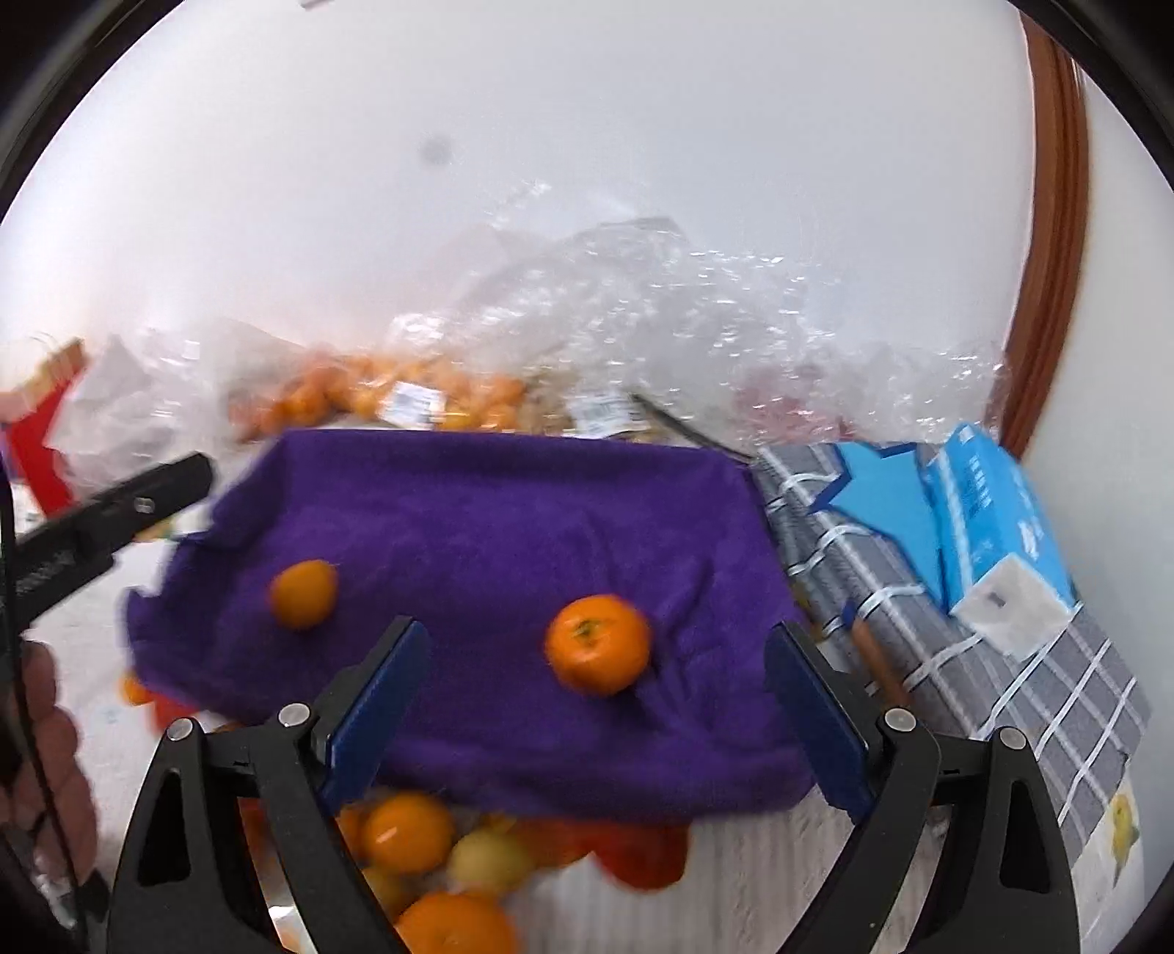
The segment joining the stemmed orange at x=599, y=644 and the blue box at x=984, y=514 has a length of 23 cm.
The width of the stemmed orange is 4 cm.
